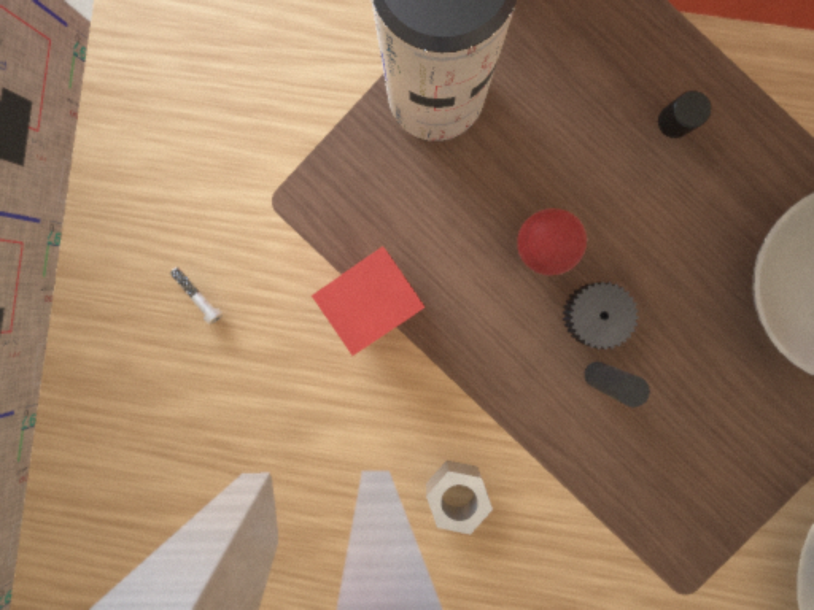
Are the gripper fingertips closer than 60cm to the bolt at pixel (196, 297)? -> Yes.
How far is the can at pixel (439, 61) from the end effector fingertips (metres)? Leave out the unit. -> 0.189
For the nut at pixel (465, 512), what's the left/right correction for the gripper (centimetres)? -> right: 5.8
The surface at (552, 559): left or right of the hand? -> right
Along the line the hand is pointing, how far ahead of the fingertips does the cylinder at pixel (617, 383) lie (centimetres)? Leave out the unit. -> 16.0
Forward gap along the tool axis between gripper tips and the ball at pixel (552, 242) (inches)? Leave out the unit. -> 7.6
